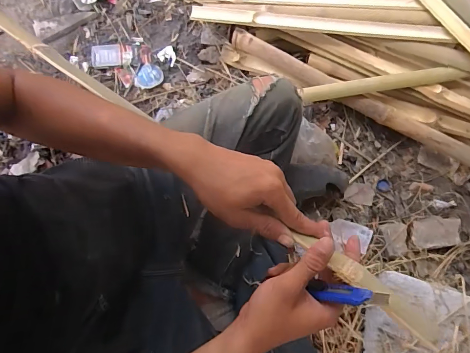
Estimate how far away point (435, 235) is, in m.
0.76
